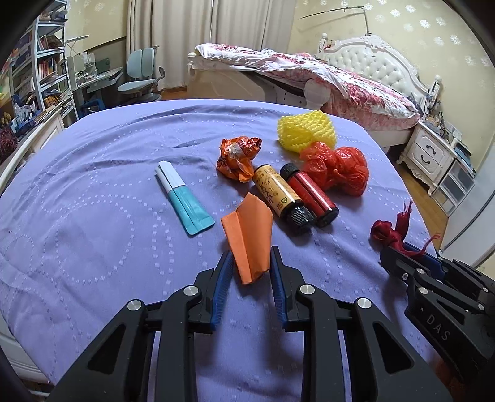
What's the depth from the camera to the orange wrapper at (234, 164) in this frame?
168 mm
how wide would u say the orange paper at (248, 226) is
29 mm
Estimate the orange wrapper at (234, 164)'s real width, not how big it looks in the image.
29 mm
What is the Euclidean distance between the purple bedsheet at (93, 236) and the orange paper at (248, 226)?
140 mm
